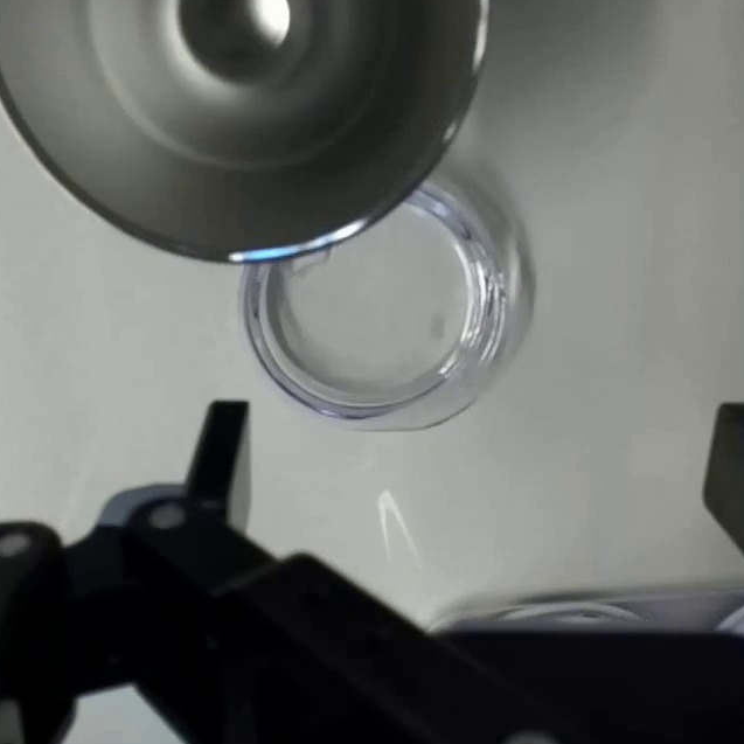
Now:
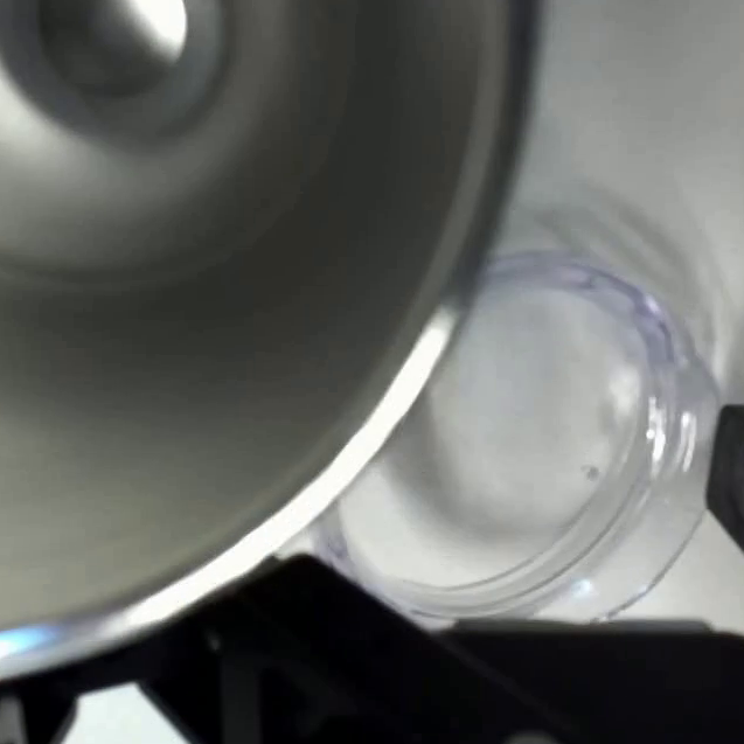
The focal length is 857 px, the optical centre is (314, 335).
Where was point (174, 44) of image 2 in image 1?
[279, 37]
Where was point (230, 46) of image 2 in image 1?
[313, 43]
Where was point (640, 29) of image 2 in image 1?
[552, 76]
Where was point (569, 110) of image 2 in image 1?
[503, 118]
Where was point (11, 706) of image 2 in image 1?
on the gripper
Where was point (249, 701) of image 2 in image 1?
on the gripper
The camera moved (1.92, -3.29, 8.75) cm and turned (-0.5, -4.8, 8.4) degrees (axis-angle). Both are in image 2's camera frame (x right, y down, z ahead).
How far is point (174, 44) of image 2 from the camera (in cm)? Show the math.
In image 1: (279, 37)
Lens distortion: small
Without the rotation = (279, 37) rotated by (0.5, 4.8, -8.4) degrees = (307, 32)
Parallax in x = 307 − 174 = 133 px
Pixels from centre = 307 − 314 = -7 px
Depth = (focal length × move right − pixels from centre × move ahead) / parallax = (857 × 1.92 − (-7) × 8.75) / 133 = (1645.44 − (-61.25)) / 133 = 1706.69 / 133 = 12.8 cm
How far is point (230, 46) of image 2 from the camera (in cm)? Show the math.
In image 1: (313, 43)
Lens distortion: small
Without the rotation = (313, 43) rotated by (0.5, 4.8, -8.4) degrees = (341, 32)
Parallax in x = 341 − 230 = 111 px
Pixels from centre = 341 − 314 = 27 px
Depth = (focal length × move right − pixels from centre × move ahead) / parallax = (857 × 1.92 − 27 × 8.75) / 111 = (1645.44 − 236.25) / 111 = 1409.19 / 111 = 12.7 cm
